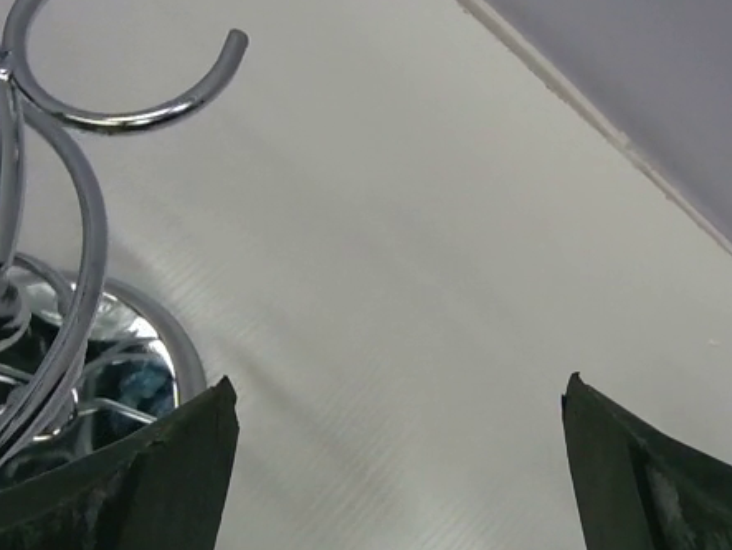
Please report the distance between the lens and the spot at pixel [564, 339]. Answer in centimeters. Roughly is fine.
38

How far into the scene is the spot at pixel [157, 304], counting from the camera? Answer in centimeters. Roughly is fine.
37

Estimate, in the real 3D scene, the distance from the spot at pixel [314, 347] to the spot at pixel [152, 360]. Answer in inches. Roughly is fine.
3

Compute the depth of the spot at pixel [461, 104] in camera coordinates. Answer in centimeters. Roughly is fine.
42

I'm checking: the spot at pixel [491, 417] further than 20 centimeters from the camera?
yes

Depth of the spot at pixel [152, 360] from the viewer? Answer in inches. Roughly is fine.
13

